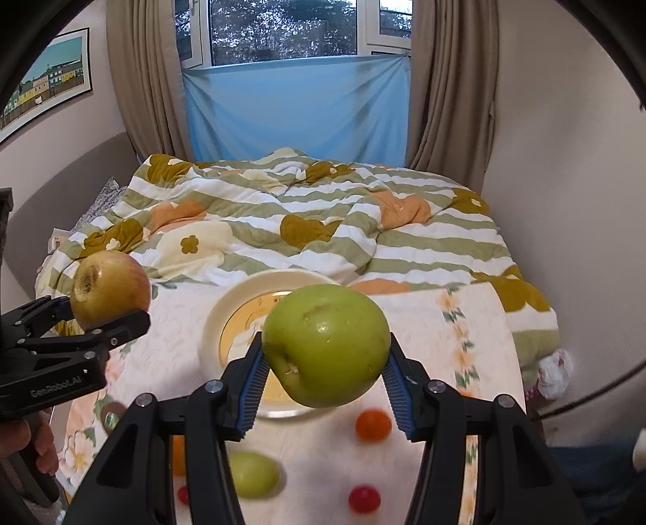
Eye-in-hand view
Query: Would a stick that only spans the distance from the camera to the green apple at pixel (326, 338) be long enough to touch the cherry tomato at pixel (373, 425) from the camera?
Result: no
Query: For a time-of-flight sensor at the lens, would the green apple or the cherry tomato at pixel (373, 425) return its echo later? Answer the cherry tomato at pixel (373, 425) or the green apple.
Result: the cherry tomato
